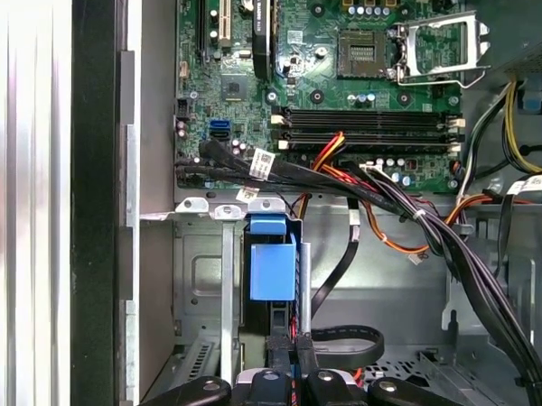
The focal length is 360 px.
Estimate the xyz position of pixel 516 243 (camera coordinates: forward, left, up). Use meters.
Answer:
(0.238, -0.164, -0.027)

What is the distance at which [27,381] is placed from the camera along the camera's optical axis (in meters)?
0.319

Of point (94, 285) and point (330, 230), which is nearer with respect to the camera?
point (94, 285)

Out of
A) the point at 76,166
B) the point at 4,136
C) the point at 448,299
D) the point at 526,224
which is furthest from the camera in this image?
the point at 4,136

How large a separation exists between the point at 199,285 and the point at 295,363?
0.194m

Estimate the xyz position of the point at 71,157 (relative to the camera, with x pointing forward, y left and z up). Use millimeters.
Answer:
(148, 83, 19)

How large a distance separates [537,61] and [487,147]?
7.8 cm

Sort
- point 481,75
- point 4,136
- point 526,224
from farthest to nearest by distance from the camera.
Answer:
point 4,136
point 481,75
point 526,224

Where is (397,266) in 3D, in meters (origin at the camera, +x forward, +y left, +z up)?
(0.325, -0.114, -0.058)

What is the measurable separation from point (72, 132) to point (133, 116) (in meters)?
0.025

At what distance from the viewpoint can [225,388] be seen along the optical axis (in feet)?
0.335

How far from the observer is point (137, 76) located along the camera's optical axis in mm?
155

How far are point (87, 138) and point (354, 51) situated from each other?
0.240 m

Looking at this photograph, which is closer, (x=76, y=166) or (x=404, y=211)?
(x=76, y=166)

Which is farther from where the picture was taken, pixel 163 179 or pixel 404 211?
pixel 163 179

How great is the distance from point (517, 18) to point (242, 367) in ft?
0.960

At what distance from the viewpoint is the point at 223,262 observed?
168 mm

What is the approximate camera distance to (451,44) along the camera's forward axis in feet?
1.007

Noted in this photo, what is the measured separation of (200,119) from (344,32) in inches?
5.63

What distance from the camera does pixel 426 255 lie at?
31.3cm

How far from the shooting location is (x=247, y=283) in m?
0.169

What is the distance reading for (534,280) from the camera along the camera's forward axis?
222 millimetres

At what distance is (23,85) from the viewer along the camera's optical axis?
1.047ft
